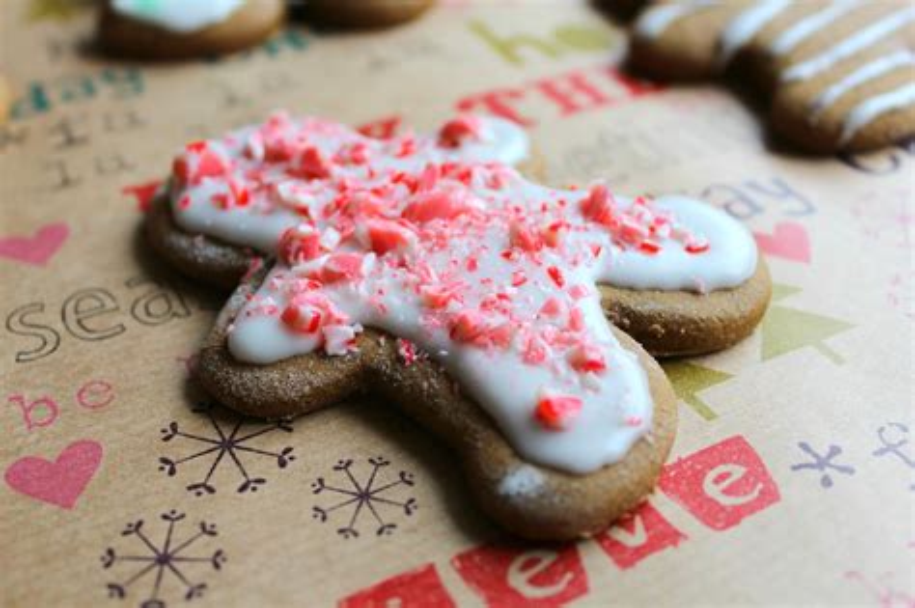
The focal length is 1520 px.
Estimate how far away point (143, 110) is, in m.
0.302
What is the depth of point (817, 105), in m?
0.282
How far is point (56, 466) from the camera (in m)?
0.225
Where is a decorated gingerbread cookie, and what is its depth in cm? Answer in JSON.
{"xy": [462, 300], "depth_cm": 22.7}
